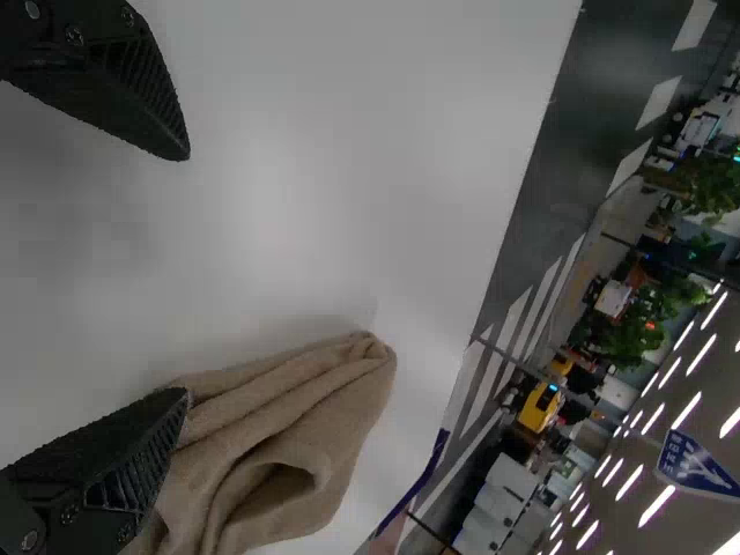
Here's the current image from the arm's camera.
In this picture, how far from the camera is the point at <676, 171>?
A: 404 cm B: 783 cm
-> B
I want to know how far the point at <228, 300> is from the camera.
A: 16 cm B: 43 cm C: 26 cm
-> C
How far does the point at <86, 146> lie from the point of view of this shot?
A: 33 cm B: 17 cm
-> B
Say the depth of the point at <354, 38>.
A: 24 cm B: 79 cm C: 44 cm D: 142 cm
-> A
